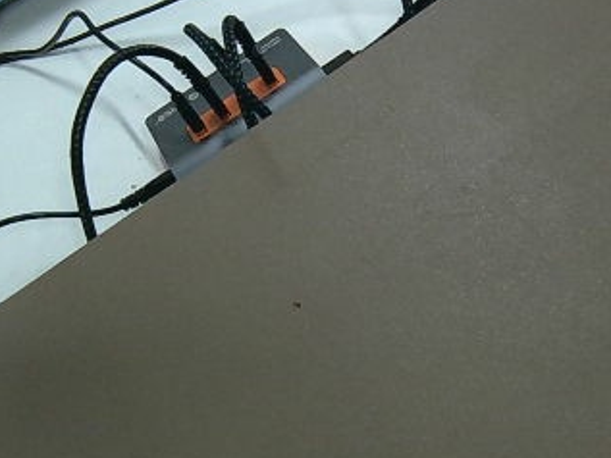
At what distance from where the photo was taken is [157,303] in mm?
349

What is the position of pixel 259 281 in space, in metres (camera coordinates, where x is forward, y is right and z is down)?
(0.341, -0.018, 0.020)

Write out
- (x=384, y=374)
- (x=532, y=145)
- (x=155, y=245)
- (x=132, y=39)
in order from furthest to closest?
(x=132, y=39)
(x=155, y=245)
(x=532, y=145)
(x=384, y=374)

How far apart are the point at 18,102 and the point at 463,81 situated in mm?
316

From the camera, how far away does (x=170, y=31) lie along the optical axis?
54.4cm

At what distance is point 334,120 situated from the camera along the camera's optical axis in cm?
36.4

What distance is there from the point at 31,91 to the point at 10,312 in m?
0.235

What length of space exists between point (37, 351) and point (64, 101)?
0.236 metres

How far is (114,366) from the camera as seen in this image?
1.120ft

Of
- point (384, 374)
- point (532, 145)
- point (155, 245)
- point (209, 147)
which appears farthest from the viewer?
point (209, 147)

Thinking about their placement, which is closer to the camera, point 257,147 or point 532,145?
point 532,145

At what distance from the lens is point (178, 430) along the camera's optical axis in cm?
32.4

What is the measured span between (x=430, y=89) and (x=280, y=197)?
0.074 m

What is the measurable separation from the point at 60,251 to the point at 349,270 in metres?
0.225

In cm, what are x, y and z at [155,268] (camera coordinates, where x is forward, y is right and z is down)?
(35.6, -6.0, 1.6)

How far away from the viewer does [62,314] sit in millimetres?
358

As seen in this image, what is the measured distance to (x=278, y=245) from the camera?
0.345 m

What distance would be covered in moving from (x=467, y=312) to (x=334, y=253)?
56 mm

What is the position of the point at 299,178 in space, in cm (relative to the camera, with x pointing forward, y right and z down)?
(35.7, -0.2, -2.0)

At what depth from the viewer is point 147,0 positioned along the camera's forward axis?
565mm

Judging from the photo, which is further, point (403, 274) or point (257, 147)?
point (257, 147)

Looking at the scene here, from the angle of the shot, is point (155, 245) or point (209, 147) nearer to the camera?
point (155, 245)

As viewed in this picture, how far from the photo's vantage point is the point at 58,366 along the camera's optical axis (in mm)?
348
